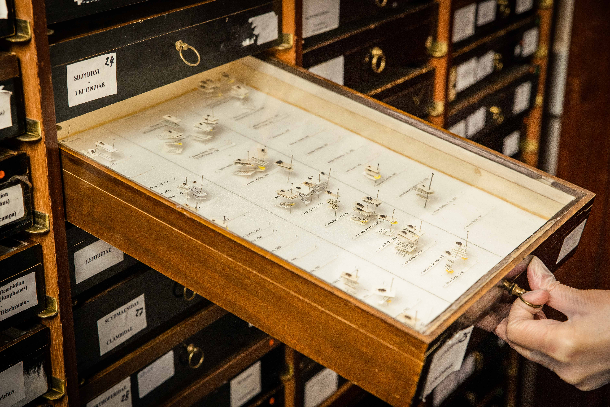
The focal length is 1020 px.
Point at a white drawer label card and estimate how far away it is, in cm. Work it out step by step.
Pixel: (447, 359)
Edge pixels: (423, 396), (471, 325)
Size in pixels = √((471 − 423)² + (396 − 325)²) = 86 px
Actual size ≈ 8.4 cm
Depth = focal length × actual size / size in pixels = 1020 × 8.4 / 86 = 99.6 cm
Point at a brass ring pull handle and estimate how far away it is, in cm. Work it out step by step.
Pixel: (517, 292)
Edge pixels: (502, 280), (541, 307)
Size in pixels = √((541 − 502)² + (307 − 280)²) = 47 px
Actual size ≈ 5.0 cm
Depth = focal length × actual size / size in pixels = 1020 × 5.0 / 47 = 108.5 cm
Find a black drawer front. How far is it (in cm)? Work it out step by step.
Pixel: (127, 317)
Edge pixels: (76, 347), (182, 286)
Size in pixels = √((182 − 76)² + (347 − 286)²) = 122 px
Actual size ≈ 16.1 cm
Depth = focal length × actual size / size in pixels = 1020 × 16.1 / 122 = 134.6 cm
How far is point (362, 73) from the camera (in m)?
1.55
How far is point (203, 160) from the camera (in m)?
1.18
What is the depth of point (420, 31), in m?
1.64
